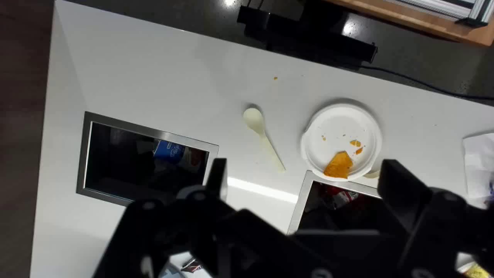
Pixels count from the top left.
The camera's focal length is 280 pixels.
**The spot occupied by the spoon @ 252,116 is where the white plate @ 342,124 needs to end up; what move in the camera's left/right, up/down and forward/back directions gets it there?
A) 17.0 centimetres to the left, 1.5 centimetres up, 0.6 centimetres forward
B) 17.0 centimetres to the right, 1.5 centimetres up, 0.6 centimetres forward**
A

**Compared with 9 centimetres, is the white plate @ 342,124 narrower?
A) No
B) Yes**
A

